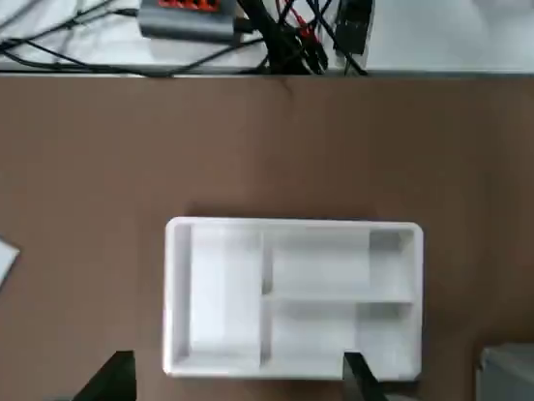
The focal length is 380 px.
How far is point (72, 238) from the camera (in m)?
0.38
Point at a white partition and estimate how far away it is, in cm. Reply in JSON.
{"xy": [294, 296], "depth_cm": 37.5}
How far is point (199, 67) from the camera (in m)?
0.39
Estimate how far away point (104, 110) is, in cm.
38.2
